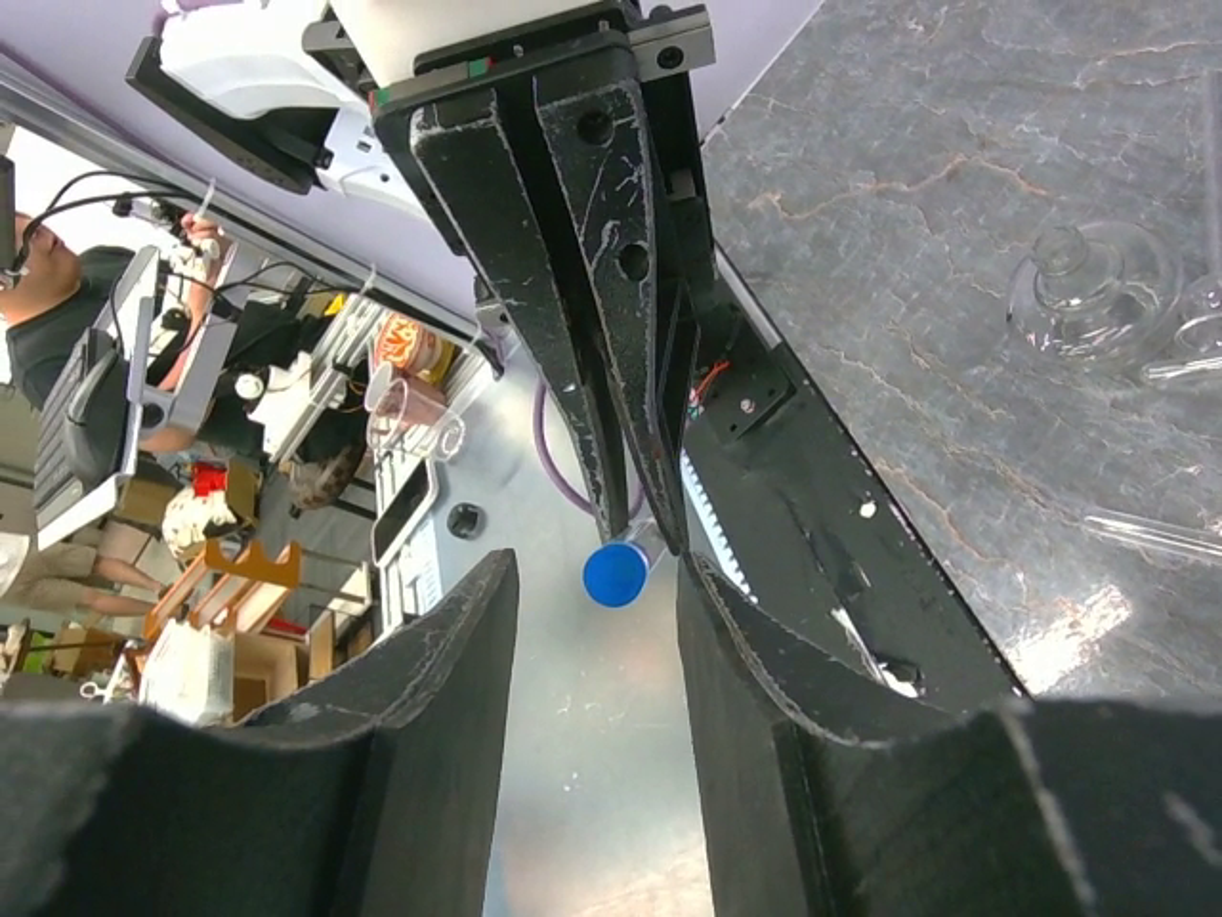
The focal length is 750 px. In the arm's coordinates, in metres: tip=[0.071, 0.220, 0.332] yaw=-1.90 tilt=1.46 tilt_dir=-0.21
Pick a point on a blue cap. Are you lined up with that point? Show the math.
Blue cap: at (617, 568)
Going straight down, the gripper lands at: (624, 574)
Error right in the image: about -0.003 m
Error up in the image: about 0.002 m
Image right, in the arm's axes = (cos(yaw), sin(yaw)) = (cos(-1.90), sin(-1.90)) = (-0.323, -0.946)
Image up, in the arm's axes = (-sin(yaw), cos(yaw)) = (0.946, -0.323)
Move = error right * image right + error up * image up = -0.003 * (-0.323, -0.946) + 0.002 * (0.946, -0.323) = (0.003, 0.002) m
Goal = tip + move = (0.071, 0.220) + (0.003, 0.002) = (0.074, 0.222) m
Length of the move = sqrt(0.003^2 + 0.002^2) = 0.004 m
Lined up (within 0.02 m)? 0.004 < 0.02, so yes
